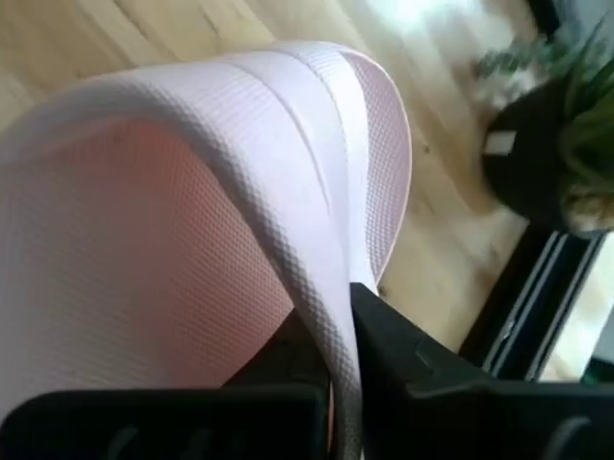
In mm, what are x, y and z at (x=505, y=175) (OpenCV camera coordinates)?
(130, -36, 273)

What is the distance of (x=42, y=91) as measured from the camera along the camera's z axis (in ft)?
0.470

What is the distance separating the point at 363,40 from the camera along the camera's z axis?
8.88 inches

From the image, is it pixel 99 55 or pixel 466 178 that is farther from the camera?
pixel 466 178

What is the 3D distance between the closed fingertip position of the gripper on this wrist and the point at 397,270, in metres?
0.158

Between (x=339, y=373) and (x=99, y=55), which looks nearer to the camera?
(x=339, y=373)

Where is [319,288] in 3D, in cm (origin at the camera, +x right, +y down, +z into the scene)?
(0.2, 1.1, 7.5)

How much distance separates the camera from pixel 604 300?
43.3 cm

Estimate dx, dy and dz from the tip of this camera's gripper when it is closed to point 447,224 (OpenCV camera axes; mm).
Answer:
(87, -23, 176)

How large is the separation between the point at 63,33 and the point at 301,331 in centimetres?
14.1

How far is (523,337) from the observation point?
31.0 centimetres

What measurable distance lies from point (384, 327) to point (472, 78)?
0.259 m

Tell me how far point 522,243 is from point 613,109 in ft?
0.472

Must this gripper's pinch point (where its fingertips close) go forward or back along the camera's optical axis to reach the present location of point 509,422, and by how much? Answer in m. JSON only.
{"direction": "back", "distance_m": 0.073}

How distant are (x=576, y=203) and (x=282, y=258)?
0.235m

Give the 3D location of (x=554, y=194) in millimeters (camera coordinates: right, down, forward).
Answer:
(145, -21, 244)

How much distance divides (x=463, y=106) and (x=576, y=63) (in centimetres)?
6.7

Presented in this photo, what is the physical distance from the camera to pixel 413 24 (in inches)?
9.70

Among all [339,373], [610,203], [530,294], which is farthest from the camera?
[530,294]

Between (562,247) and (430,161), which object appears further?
(562,247)

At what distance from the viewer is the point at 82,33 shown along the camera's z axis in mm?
148

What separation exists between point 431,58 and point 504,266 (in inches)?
6.81

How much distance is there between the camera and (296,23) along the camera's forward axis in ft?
0.657

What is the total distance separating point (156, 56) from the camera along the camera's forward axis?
16.4 centimetres

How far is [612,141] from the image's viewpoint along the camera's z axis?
0.210 m

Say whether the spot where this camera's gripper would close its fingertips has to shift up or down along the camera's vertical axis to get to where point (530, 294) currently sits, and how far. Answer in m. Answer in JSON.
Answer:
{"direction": "down", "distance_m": 0.029}

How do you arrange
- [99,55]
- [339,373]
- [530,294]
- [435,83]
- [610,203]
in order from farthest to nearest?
[530,294]
[435,83]
[610,203]
[99,55]
[339,373]
